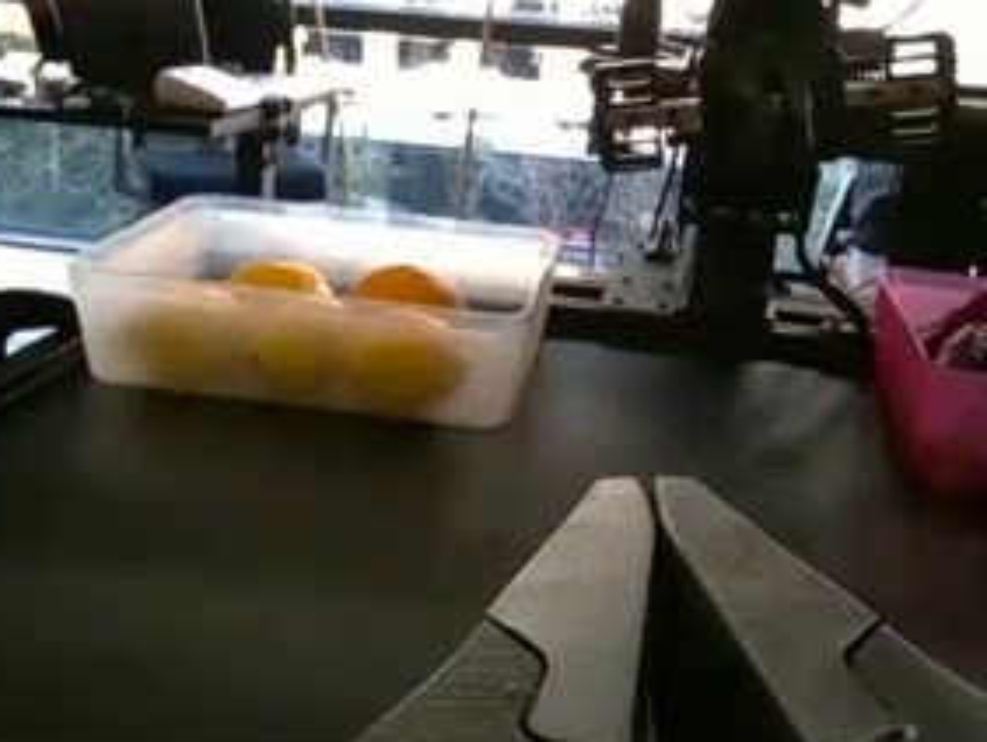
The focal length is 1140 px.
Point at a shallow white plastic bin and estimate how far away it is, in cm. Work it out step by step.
Position in the image: (183, 334)
Edges: (70, 281), (539, 332)
Size in the image = sqrt((539 - 70)^2 + (332 - 281)^2) = 472 px
Actual size ≈ 25.5 cm
Distance = focal length * actual size / size in the image = 1140 * 25.5 / 472 = 61.6 cm
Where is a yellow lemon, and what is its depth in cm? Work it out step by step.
Position in the image: (404, 358)
Edges: (348, 362), (463, 362)
Size in the image = 463 - 348 = 115 px
Actual size ≈ 6.2 cm
Distance = focal length * actual size / size in the image = 1140 * 6.2 / 115 = 61.5 cm
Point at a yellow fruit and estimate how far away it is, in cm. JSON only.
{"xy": [295, 278], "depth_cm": 66.1}
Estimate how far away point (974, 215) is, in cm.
101.3
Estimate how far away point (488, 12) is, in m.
3.343
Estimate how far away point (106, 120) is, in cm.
206.5
